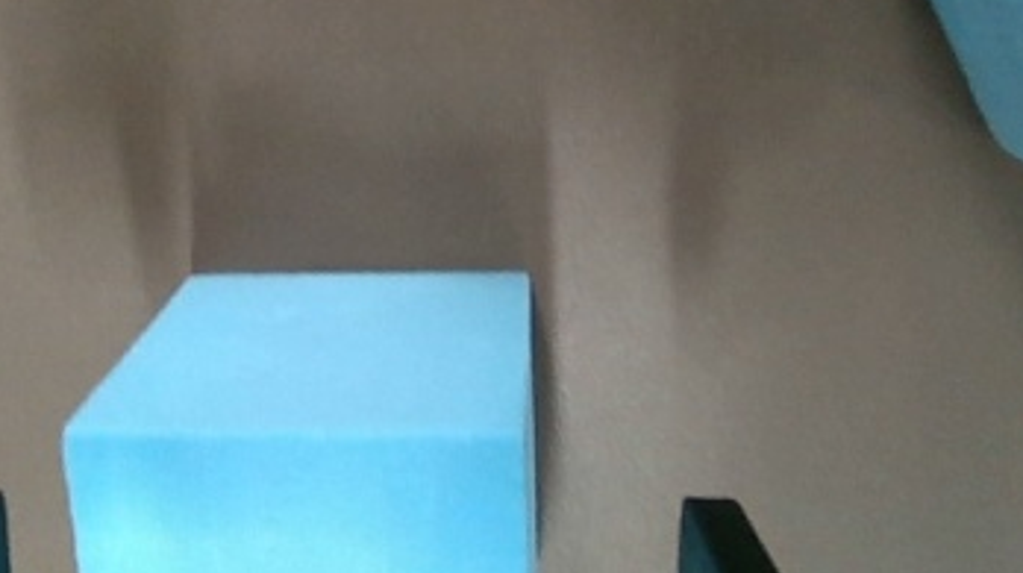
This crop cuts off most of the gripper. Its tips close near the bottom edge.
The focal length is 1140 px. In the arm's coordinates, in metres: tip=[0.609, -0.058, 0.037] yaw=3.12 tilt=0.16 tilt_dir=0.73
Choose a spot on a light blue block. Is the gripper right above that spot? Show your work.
Light blue block: at (304, 459)
Spot straight below the gripper: (343, 563)
Offset right in the picture ≈ -0.002 m
Offset up in the picture ≈ 0.023 m
Picture right, in the arm's axes = (cos(yaw), sin(yaw)) = (cos(3.12), sin(3.12)) = (-1.000, 0.022)
Picture up, in the arm's axes = (-sin(yaw), cos(yaw)) = (-0.022, -1.000)
Move = offset right × picture right + offset up × picture up = -0.002 × (-1.000, 0.022) + 0.023 × (-0.022, -1.000) = (0.001, -0.023) m
Target = tip + move = (0.609, -0.058) + (0.001, -0.023) = (0.610, -0.081) m
Distance to move = √(0.001² + (-0.023)²) = 0.023 m
Lined up (within 0.02 m)? 0.023 ≥ 0.02, so no
